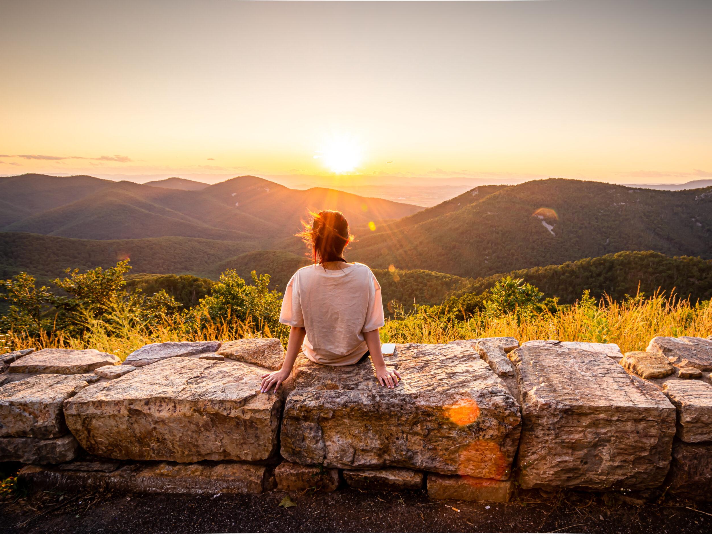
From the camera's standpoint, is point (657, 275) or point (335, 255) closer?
point (335, 255)

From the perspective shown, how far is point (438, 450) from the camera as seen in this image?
212cm

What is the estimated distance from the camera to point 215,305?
23.3 feet

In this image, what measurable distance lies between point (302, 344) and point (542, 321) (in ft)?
10.6

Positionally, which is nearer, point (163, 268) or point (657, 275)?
point (657, 275)

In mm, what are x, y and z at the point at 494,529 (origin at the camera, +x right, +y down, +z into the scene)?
(754, 1431, 1954)

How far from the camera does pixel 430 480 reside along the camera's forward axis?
218cm

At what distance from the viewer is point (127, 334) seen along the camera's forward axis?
4.82m

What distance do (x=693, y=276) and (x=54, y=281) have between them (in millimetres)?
30797

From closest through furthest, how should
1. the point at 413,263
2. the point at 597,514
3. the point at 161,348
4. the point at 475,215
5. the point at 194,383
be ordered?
1. the point at 597,514
2. the point at 194,383
3. the point at 161,348
4. the point at 413,263
5. the point at 475,215

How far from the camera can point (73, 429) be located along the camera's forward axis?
2384mm

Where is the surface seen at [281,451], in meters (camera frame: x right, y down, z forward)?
(-0.47, 1.18, 2.28)

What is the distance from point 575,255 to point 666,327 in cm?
5171

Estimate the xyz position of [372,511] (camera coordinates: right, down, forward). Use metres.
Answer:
(0.10, 1.43, 2.10)

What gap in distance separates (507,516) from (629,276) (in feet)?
96.2

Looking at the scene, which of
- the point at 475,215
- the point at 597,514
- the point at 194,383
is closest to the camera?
the point at 597,514

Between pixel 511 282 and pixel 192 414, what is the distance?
6.46 meters

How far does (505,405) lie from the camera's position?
2.01m

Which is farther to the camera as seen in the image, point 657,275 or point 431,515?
point 657,275

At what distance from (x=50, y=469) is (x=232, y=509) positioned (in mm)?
1333

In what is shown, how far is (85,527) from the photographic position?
206cm

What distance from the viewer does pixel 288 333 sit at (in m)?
5.65

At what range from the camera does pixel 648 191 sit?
6844cm
